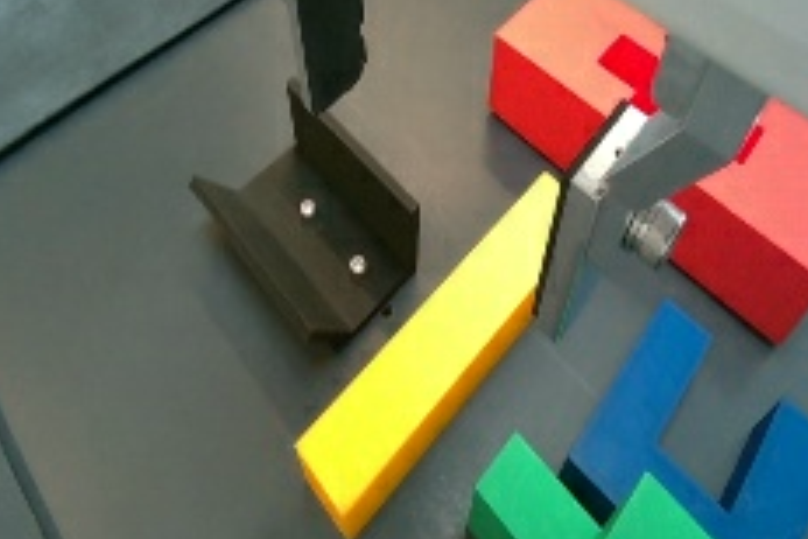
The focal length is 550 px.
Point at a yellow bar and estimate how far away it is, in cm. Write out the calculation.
Position in the image: (376, 428)
Edges: (407, 323), (478, 380)
Size in pixels = sqrt((478 - 407)^2 + (380 - 323)^2) = 91 px
Actual size: about 4.7 cm
Depth = focal length * actual size / size in pixels = 550 * 4.7 / 91 = 28.4 cm
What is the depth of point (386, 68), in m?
0.443
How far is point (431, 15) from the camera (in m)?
0.472
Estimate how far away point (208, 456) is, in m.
0.303
